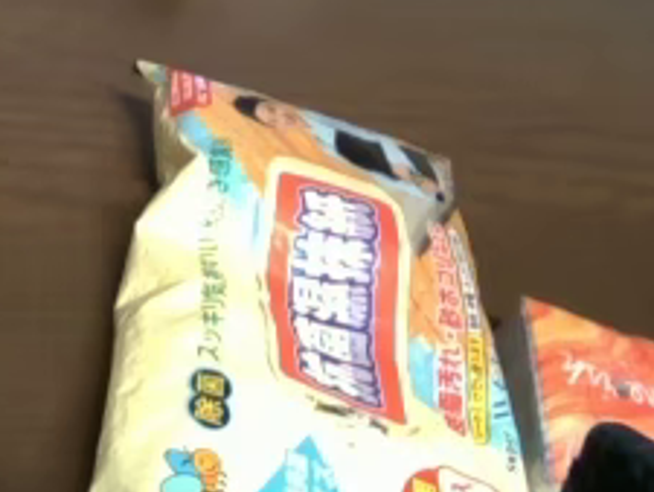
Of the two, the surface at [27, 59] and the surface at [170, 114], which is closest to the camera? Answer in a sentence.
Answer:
The surface at [170, 114] sits closer.
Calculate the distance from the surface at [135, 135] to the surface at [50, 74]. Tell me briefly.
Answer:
About 48 mm.
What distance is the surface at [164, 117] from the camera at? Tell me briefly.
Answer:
Roughly 329 mm.
